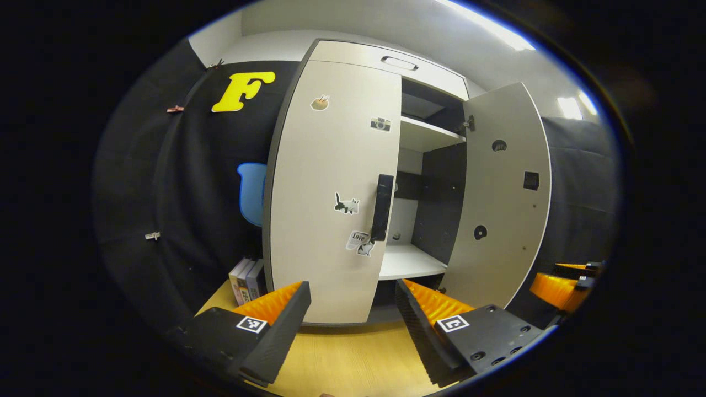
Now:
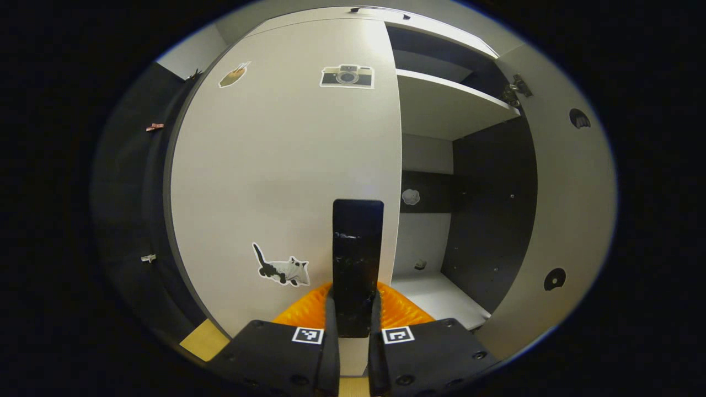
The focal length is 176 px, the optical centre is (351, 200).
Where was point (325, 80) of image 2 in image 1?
[371, 125]
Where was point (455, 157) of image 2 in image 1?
[423, 163]
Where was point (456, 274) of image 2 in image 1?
[422, 243]
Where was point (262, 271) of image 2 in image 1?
[335, 206]
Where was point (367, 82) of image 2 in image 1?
[388, 129]
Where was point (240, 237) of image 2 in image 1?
[328, 189]
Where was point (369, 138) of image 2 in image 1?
[386, 154]
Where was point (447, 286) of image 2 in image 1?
[416, 250]
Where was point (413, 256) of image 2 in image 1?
[395, 229]
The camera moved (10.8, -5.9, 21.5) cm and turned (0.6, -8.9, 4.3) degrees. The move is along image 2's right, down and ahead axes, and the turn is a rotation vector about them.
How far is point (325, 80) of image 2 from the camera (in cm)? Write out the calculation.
Same point in image 1: (371, 125)
Lens distortion: too large to triangulate
Depth by eye ≈ 12.6 cm
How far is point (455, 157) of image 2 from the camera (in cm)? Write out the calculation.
Same point in image 1: (423, 163)
Lens distortion: too large to triangulate
Depth by eye ≈ 41.6 cm
